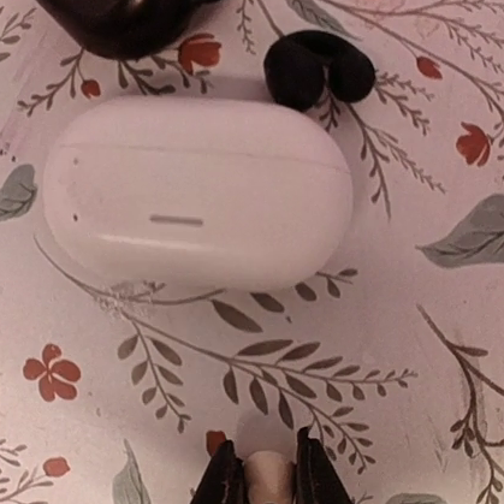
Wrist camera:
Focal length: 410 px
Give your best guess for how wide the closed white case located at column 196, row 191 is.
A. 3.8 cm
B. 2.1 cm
A.

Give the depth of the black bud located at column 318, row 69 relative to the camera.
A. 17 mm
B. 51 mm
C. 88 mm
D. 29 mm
C.

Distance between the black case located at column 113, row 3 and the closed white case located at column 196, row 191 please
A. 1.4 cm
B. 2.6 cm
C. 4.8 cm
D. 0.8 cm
C.

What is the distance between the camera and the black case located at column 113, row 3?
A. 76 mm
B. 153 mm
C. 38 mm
A.

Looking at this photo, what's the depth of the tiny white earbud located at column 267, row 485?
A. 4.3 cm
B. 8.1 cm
B.

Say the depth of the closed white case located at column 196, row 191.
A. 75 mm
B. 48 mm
A.

